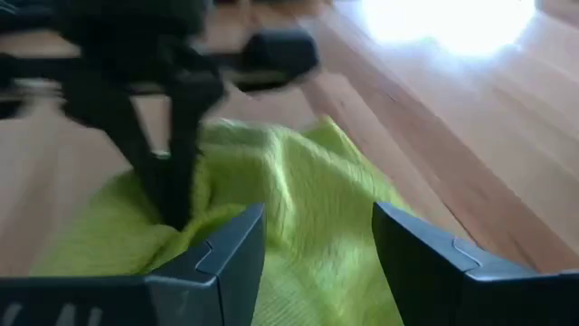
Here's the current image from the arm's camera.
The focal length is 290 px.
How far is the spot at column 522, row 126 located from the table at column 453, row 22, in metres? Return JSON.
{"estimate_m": 0.176}
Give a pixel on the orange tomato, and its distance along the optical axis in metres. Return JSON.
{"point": null, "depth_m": null}
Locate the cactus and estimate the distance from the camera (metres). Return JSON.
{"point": null, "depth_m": null}
